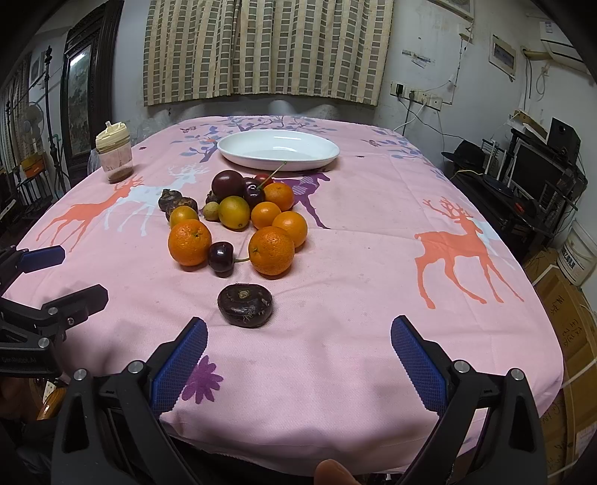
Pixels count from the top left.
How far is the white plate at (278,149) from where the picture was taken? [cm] Its depth is about 49.8 centimetres.
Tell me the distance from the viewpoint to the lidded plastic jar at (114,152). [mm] Approximately 320 millimetres.
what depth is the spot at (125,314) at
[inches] The spot at (125,314) sits about 6.0 inches away.
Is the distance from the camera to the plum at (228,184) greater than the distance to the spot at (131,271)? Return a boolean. true
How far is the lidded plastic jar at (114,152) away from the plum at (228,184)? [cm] roughly 32.6 centimetres
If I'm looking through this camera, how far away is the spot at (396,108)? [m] 1.060 metres or so.
